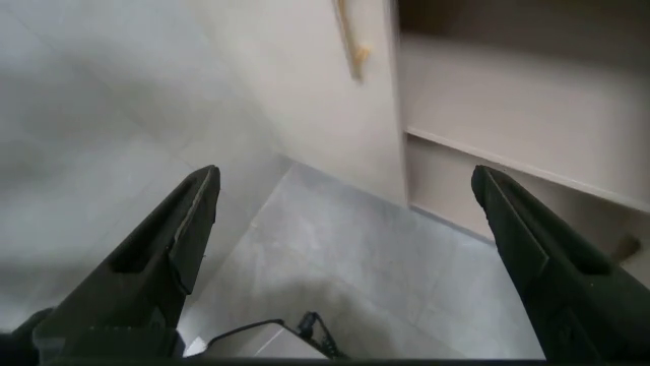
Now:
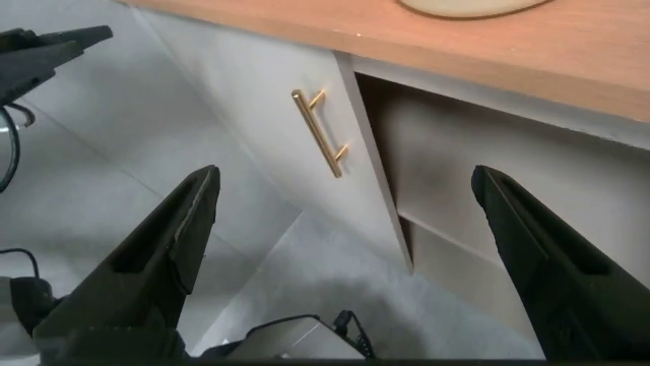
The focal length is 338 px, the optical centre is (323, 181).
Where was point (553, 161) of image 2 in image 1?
[542, 73]
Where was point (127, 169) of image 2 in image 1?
[124, 104]
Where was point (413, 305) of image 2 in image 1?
[408, 240]
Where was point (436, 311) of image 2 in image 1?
[430, 243]
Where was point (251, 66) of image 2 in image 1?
out of view
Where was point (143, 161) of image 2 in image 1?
[140, 97]
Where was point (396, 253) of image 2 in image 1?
[397, 182]
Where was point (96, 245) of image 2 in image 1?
[94, 188]
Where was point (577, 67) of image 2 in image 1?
out of view
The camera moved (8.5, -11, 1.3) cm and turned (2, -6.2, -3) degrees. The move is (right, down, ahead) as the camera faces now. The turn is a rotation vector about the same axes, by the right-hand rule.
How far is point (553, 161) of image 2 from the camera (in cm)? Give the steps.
Match in image 1: (542, 73)
Lens distortion: small
Corrected for the turn = (542, 73) rotated by (-2, 6.2, 3) degrees = (601, 91)
Shift in y = 91 - 161 = -70 px
Pixels from centre = 91 - 181 = -90 px
Depth = (focal length * move down - pixels from centre * move ahead) / shift = (338 * (-11) - (-90) * 1.3) / (-70) = (-3718 - (-117)) / (-70) = -3601 / (-70) = 51.4 cm
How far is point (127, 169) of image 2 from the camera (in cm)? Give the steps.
Match in image 1: (124, 104)
Lens distortion: small
Corrected for the turn = (124, 104) rotated by (-2, 6.2, 3) degrees = (175, 111)
Shift in y = 111 - 169 = -58 px
Pixels from centre = 111 - 181 = -70 px
Depth = (focal length * move down - pixels from centre * move ahead) / shift = (338 * (-11) - (-70) * 1.3) / (-58) = (-3718 - (-91)) / (-58) = -3627 / (-58) = 62.5 cm
